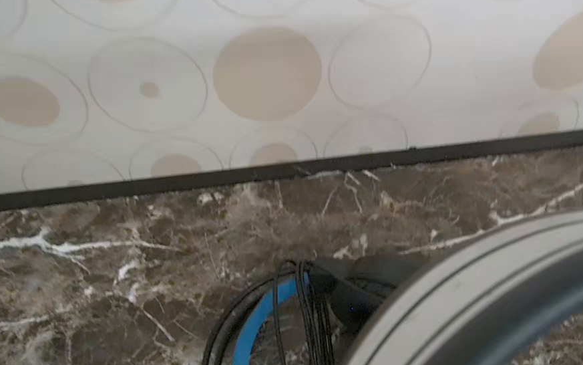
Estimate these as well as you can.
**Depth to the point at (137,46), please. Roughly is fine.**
~41 centimetres

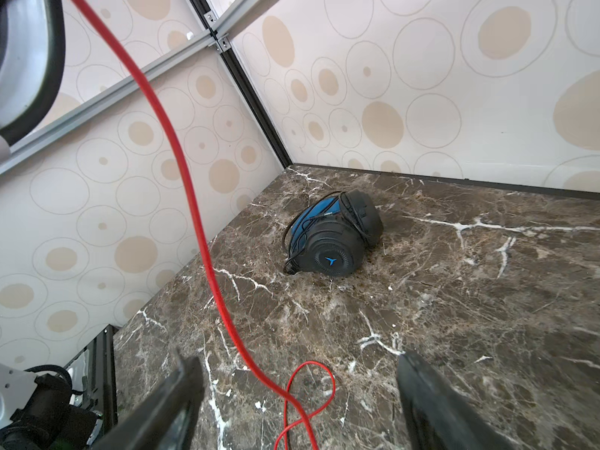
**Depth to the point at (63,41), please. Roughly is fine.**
~17 centimetres

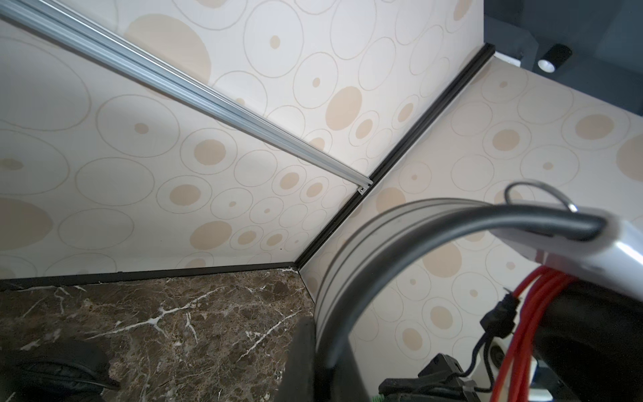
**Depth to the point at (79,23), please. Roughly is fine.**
~24 centimetres

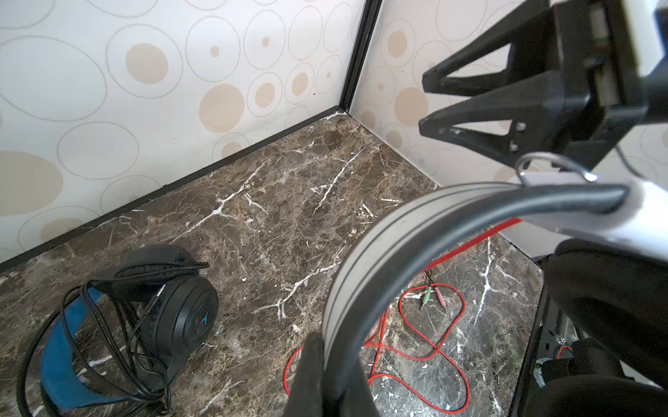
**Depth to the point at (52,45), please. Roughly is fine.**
~28 centimetres

